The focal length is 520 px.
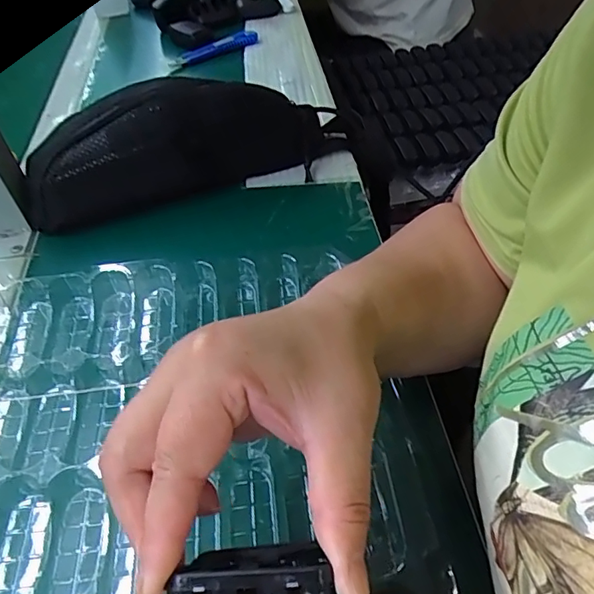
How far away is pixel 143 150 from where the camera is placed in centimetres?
42.9

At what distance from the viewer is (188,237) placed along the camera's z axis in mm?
458

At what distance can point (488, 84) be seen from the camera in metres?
0.822

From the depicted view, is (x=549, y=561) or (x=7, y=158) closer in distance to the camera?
(x=549, y=561)

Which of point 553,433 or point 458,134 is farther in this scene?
point 458,134

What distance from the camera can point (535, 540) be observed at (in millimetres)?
201

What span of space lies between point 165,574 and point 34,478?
0.173 m

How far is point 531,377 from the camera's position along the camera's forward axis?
8.47 inches

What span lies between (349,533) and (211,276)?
25.3 cm

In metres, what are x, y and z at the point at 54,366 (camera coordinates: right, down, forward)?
(-0.166, 0.048, 0.355)

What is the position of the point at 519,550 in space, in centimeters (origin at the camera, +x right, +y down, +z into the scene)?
(8.9, 10.1, 20.6)

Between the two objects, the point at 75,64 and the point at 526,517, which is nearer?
the point at 526,517

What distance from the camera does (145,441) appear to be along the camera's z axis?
197 mm

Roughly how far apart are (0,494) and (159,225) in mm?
239

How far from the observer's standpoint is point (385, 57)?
36.01 inches

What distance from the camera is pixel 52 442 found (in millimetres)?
325

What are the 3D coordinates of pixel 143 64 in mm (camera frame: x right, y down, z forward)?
(-235, -357, 795)

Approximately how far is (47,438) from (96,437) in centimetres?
3.2

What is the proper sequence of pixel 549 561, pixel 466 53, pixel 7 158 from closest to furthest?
pixel 549 561
pixel 7 158
pixel 466 53

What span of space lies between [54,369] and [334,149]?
327 mm

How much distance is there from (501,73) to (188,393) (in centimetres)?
85.3

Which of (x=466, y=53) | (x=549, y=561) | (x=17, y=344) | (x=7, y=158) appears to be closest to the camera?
(x=549, y=561)

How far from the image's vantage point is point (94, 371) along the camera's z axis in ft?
1.167
